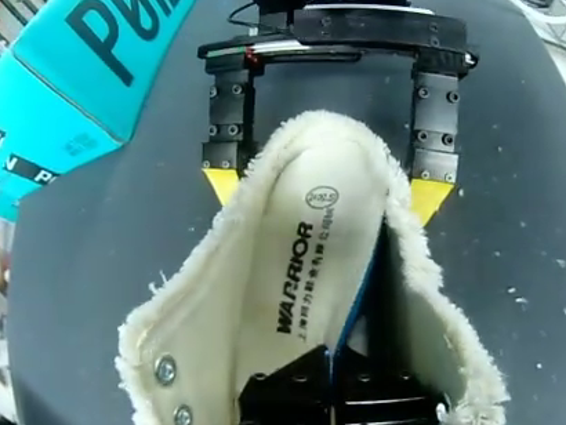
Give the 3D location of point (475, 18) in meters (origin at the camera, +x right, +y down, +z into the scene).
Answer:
(0.171, -0.198, 0.190)

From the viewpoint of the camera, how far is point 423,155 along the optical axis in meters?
0.11

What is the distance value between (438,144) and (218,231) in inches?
3.79

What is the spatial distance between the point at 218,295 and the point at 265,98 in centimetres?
15.8

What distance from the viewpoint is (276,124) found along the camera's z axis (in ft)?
0.64

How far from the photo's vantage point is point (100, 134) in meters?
0.21

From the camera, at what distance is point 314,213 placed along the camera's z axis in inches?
5.23

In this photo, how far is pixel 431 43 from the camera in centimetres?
9.7

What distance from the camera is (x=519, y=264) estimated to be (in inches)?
4.82

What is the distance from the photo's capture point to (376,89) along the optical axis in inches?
7.24

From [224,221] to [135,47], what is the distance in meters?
0.24

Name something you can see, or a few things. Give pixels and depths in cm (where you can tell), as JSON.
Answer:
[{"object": "shoebox wall", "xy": [90, 60]}, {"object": "cream insole", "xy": [303, 264], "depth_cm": 12.2}]

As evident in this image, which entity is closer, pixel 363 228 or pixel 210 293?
pixel 210 293

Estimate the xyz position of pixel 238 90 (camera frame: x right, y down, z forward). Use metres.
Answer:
(-0.024, -0.060, 0.135)

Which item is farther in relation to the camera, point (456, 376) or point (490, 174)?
point (490, 174)

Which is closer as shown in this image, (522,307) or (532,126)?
(522,307)

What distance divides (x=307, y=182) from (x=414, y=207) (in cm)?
5.1

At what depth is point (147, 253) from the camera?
19.5cm
